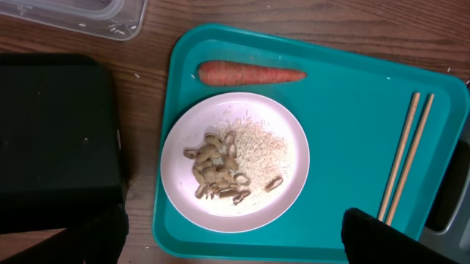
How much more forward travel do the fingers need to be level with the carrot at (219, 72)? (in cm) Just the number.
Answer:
19
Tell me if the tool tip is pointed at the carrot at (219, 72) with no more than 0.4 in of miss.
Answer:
nope
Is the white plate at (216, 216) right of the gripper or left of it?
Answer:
left
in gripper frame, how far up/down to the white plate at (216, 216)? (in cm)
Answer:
17 down
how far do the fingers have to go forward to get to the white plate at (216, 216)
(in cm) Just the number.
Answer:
17
